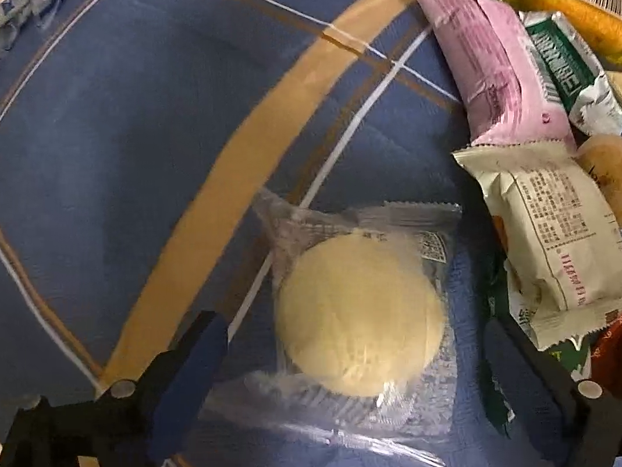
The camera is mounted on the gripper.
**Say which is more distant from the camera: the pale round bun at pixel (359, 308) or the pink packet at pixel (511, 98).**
the pink packet

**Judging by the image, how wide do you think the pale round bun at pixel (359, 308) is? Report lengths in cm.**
roughly 5.1cm

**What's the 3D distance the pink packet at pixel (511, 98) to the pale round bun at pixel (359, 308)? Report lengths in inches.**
roughly 4.2in

